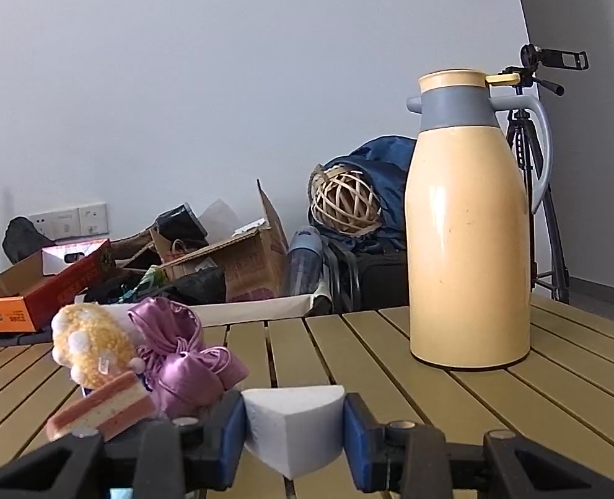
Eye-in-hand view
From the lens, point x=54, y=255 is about 1056mm away.
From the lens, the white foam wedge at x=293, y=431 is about 112mm away.
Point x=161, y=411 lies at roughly 312mm from the camera.
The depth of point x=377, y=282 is 817mm.
